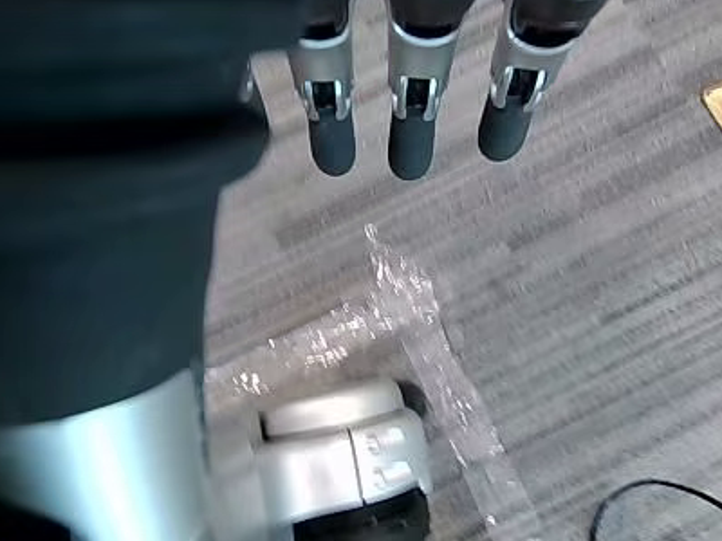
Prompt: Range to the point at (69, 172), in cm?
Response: Maybe 6.9 cm.

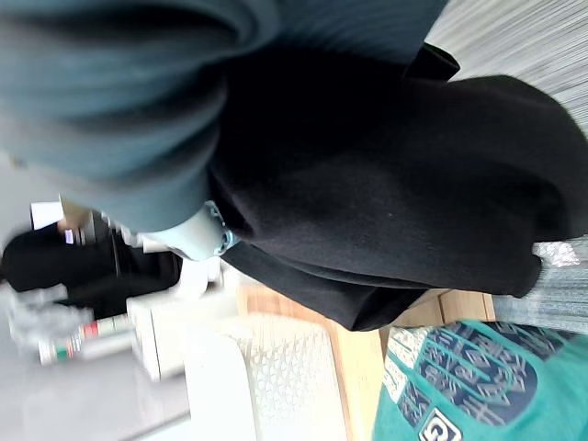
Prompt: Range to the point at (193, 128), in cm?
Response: Maybe 6.1 cm.

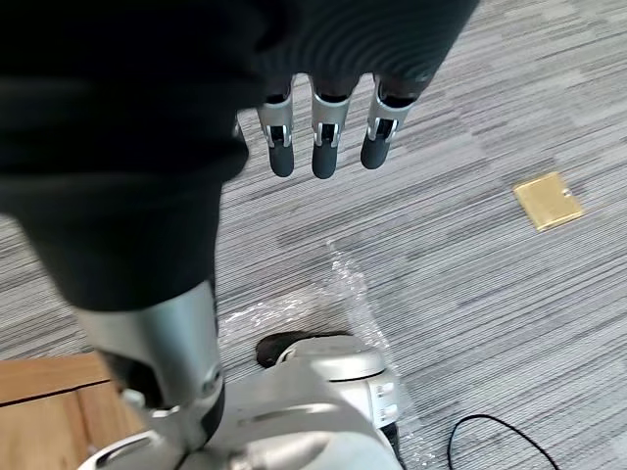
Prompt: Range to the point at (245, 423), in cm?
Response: Maybe 15.9 cm.

